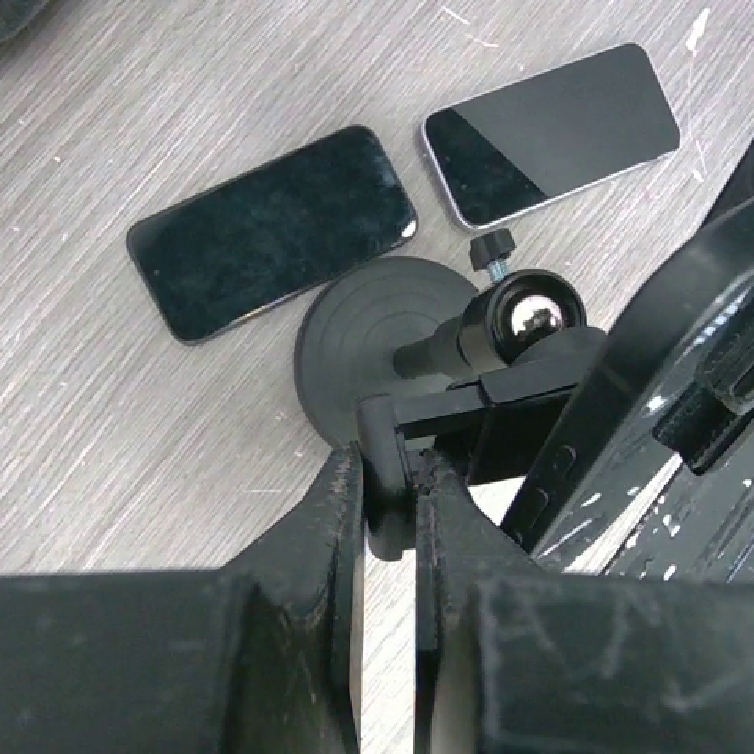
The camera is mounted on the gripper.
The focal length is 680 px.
Prompt: Is a shiny ball joint visible? Answer yes or no.
Response: yes

Prompt: Find the silver-edged handset and give the pixel.
Response: <553, 132>

Prompt: Point to a dark handset, then give the depth in cm.
Response: <272, 234>, 36.4 centimetres

Prompt: Locate a phone stand and estimate the distance from the camera (cm).
Response: <470, 333>, 18.3 centimetres

